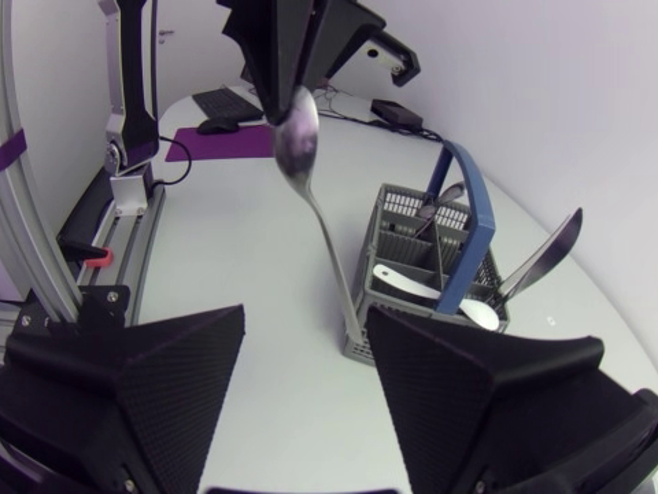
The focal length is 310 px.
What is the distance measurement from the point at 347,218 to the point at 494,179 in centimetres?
58.2

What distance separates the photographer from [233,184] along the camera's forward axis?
60.5 centimetres

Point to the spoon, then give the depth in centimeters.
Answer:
[302, 143], 10.5 centimeters

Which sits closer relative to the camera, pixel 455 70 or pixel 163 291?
pixel 163 291

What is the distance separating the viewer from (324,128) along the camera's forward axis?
38.05 inches

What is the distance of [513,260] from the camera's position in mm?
548

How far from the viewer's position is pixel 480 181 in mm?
246

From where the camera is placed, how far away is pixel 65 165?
1370 millimetres

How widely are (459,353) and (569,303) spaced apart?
611 mm

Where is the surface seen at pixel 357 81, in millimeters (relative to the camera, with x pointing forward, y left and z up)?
(1666, -179, 979)

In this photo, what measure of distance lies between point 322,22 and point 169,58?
115.00 inches

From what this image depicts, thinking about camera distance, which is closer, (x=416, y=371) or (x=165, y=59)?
(x=416, y=371)

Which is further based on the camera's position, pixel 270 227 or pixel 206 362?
pixel 270 227

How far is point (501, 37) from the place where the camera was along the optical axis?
682mm

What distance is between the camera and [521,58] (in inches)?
25.19

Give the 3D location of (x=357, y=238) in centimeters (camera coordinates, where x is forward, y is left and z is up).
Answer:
(52.4, -4.7, 1.5)

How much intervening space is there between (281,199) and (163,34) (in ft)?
8.563

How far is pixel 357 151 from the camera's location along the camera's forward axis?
838 mm
